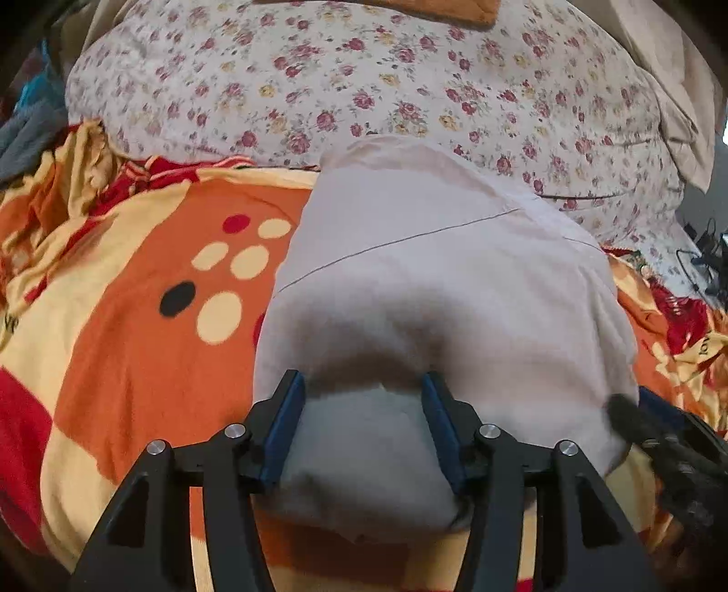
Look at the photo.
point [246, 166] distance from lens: 31.5cm.
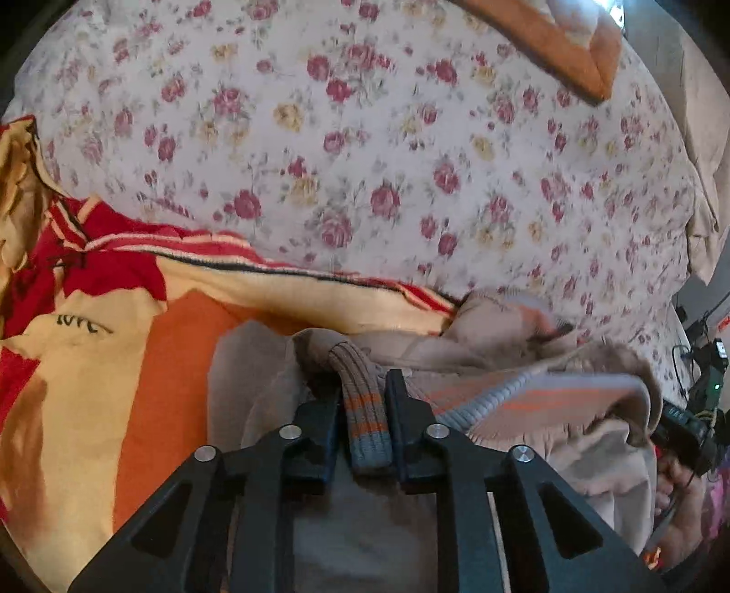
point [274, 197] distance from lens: 20.0cm.
